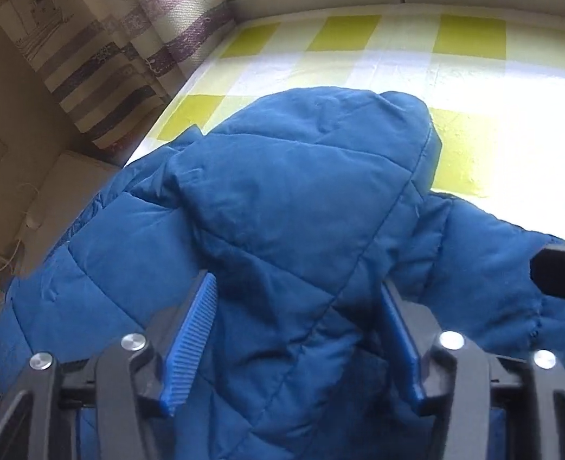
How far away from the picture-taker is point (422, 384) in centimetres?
6.6

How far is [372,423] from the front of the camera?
0.319ft

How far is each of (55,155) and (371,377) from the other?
0.972m

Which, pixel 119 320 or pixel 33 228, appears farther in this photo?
pixel 33 228

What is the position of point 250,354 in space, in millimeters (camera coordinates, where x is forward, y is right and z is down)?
(103, -11, 40)

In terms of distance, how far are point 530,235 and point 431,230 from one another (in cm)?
3.8

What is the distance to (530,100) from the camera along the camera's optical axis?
0.479ft

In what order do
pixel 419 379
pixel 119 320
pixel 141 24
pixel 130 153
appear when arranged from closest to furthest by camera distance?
1. pixel 419 379
2. pixel 119 320
3. pixel 141 24
4. pixel 130 153

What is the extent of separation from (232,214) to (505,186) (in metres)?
0.128

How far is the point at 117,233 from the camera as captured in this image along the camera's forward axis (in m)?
0.139

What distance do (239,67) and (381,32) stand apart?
134 millimetres

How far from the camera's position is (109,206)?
0.154 meters

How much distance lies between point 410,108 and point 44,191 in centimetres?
90.2

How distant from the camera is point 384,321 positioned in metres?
0.096

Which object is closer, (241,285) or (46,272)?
(241,285)

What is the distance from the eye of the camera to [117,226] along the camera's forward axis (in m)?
0.142

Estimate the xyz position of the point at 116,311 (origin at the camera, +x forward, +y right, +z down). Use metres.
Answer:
(0.120, -0.066, 0.034)

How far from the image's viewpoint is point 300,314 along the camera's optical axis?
0.330 feet

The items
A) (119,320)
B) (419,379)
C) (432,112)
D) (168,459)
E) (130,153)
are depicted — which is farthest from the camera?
(130,153)

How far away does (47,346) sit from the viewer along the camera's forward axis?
0.119 metres

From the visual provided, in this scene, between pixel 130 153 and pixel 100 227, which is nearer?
pixel 100 227

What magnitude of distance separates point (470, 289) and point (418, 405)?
0.048 meters

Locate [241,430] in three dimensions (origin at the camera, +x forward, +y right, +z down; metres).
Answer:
(0.094, -0.013, 0.065)
